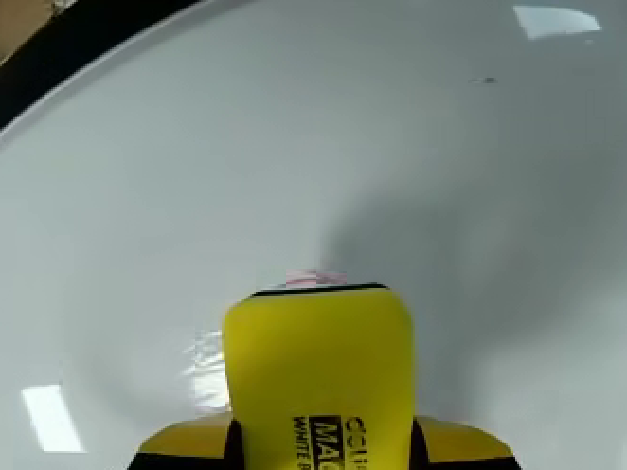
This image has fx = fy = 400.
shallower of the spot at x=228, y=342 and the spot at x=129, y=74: The spot at x=228, y=342
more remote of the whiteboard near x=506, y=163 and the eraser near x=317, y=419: The whiteboard
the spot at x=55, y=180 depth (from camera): 7.7 inches
